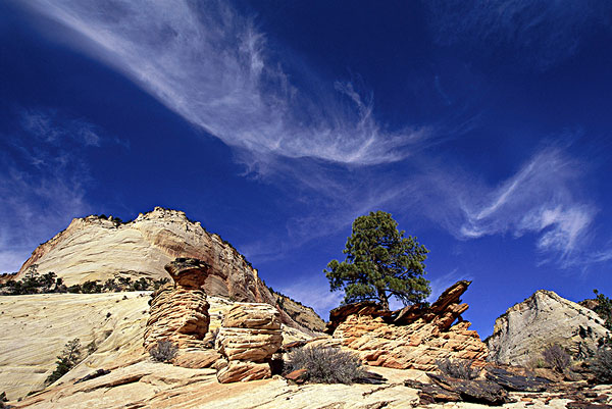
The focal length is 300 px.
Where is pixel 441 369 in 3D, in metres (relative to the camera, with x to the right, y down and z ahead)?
(5.11, 6.24, 11.23)

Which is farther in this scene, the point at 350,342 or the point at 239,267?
the point at 239,267

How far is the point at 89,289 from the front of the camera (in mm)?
38281

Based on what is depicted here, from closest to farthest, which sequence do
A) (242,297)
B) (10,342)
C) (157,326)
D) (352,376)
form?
(352,376), (157,326), (10,342), (242,297)

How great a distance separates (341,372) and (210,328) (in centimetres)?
1041

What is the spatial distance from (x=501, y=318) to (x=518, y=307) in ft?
9.80

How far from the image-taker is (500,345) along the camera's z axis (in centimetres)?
3353

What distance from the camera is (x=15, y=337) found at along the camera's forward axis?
19219 mm

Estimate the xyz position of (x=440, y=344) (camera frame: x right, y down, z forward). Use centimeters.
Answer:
(616, 641, 1365)

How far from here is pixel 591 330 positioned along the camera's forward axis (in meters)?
25.1

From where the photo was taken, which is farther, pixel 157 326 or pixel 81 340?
pixel 81 340

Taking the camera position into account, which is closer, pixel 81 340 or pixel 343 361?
pixel 343 361

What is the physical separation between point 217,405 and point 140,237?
56215 millimetres

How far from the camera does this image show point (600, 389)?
10594 mm

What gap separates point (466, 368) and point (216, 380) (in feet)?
28.5

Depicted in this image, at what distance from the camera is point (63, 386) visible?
27.4 ft

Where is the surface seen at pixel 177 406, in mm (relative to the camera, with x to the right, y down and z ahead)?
(-2714, 4282, 6305)

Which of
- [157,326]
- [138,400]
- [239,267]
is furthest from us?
[239,267]

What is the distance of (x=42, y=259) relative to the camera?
5628 cm

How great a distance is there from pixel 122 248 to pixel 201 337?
4615 cm

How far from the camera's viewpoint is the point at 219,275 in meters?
58.1

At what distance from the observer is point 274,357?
920 centimetres

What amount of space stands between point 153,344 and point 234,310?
5.40 meters
